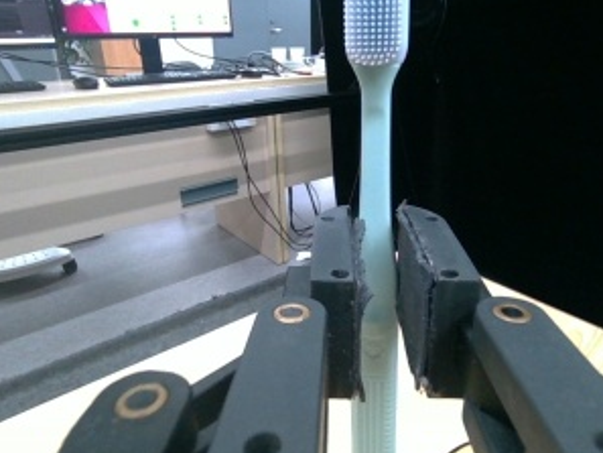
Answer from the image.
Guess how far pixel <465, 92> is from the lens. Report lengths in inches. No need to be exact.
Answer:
Depth: 46 inches.
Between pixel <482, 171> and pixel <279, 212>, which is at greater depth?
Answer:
Pixel <279, 212> is more distant.
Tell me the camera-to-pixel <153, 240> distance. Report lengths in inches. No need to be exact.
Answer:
Roughly 81 inches.
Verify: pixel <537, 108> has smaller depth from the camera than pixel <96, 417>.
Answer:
No
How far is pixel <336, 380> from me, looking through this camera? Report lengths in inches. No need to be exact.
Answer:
Depth: 3 inches.
